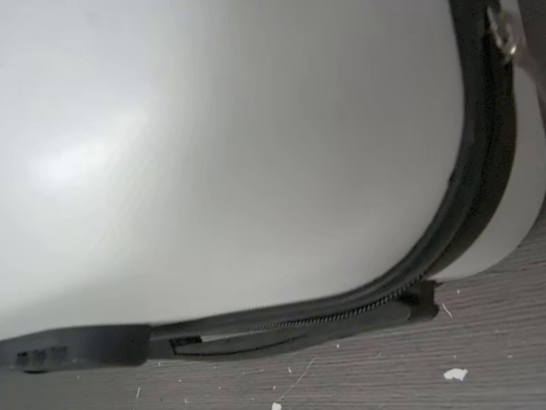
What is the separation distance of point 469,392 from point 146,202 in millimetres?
188

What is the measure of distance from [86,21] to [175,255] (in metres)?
0.042

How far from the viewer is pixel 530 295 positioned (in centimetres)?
19.1

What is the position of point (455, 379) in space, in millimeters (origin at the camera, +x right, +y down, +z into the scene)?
(92, 82, 212)

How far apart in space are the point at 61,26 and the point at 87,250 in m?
0.039

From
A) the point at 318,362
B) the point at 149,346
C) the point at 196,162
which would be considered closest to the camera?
the point at 196,162

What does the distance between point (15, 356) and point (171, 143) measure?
10.8cm

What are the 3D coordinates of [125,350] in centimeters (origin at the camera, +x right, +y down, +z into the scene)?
(-3.9, 3.8, 13.4)

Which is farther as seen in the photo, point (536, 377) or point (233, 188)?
point (536, 377)

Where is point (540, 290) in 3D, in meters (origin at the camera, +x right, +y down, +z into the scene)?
(0.122, 0.037, 0.188)

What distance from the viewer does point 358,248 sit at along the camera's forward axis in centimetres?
10.8

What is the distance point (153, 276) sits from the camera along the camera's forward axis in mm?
102

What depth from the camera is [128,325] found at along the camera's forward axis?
13.1 centimetres

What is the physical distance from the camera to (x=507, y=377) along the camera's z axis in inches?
7.58

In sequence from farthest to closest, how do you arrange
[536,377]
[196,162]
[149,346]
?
[536,377]
[149,346]
[196,162]

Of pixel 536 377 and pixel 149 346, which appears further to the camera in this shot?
pixel 536 377

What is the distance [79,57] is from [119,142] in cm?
1.8

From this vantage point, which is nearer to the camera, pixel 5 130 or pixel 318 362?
pixel 5 130

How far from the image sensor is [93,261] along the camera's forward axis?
98mm

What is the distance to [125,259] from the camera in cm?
9.7

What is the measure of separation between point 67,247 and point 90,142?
0.076ft

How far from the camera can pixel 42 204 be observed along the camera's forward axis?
0.314ft

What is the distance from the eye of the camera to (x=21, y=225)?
10.2cm
